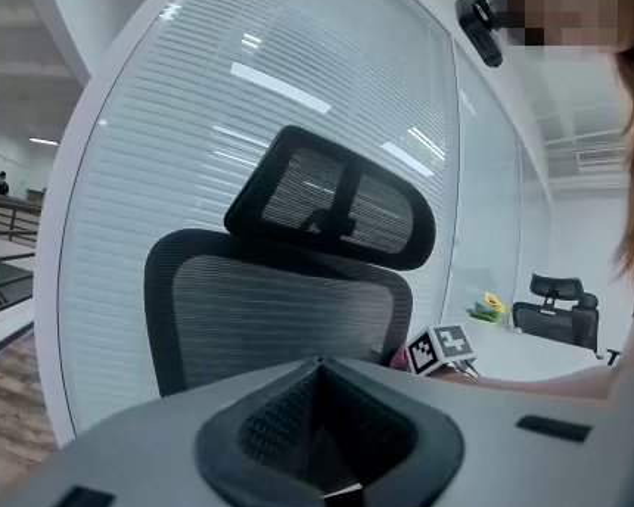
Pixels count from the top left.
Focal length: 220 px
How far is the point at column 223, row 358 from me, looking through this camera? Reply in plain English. I'd estimate 30.8 centimeters.
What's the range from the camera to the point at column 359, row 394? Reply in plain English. The camera is 8.0 centimeters from the point at column 359, row 394.
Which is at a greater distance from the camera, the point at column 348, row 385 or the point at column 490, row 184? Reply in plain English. The point at column 490, row 184, it's more distant.
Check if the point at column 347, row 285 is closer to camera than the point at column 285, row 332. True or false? False
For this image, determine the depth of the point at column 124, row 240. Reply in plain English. Approximately 30.6 centimeters.
